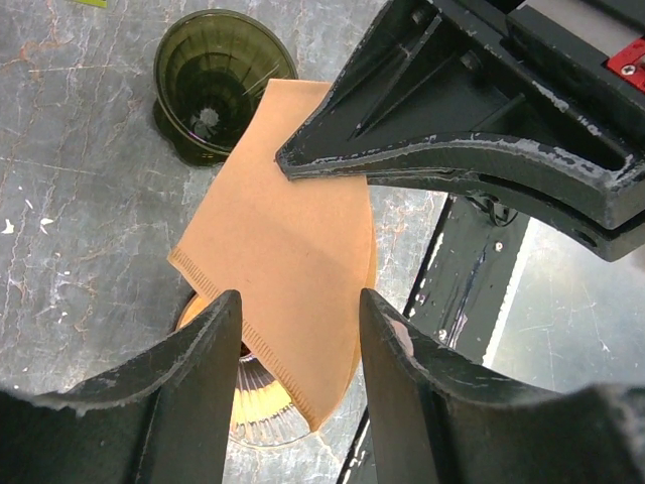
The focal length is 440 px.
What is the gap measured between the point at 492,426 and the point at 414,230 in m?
0.435

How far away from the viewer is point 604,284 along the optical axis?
59.7 cm

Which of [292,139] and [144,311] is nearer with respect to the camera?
[292,139]

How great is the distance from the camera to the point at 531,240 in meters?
0.544

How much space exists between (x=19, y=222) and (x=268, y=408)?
0.758 ft

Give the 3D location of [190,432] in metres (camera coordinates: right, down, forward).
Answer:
(-0.024, 0.035, 0.079)

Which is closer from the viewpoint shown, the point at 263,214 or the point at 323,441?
the point at 263,214

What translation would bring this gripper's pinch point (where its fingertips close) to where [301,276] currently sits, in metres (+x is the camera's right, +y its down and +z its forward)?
(0.000, -0.005, 0.025)

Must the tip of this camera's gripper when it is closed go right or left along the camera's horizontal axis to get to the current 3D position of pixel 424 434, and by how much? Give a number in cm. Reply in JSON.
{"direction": "right", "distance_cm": 2.4}

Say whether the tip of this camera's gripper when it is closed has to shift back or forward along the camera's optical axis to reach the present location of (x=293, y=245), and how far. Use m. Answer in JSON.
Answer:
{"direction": "forward", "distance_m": 0.029}

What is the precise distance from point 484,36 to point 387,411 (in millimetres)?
104

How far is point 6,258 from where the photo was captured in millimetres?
311

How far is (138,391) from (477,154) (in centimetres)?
10.4

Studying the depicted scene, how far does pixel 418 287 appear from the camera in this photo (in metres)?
0.471

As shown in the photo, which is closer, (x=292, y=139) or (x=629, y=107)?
(x=629, y=107)

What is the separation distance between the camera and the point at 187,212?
0.370 m

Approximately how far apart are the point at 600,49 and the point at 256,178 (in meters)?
0.131

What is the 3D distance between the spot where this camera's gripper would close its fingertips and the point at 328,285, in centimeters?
2.3

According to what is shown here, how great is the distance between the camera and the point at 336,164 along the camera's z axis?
6.28 inches

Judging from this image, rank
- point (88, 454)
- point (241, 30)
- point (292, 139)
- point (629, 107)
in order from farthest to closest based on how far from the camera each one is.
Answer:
point (241, 30) > point (292, 139) > point (629, 107) > point (88, 454)

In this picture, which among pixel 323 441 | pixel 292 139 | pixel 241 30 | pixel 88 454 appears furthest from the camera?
pixel 323 441

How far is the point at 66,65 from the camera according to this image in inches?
13.19

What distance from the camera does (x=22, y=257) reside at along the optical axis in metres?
0.316

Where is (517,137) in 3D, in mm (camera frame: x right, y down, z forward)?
(50, -27, 113)

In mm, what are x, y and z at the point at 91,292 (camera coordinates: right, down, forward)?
(-183, 40, 335)

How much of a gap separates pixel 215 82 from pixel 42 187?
0.520 feet

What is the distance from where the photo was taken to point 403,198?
46.8 cm
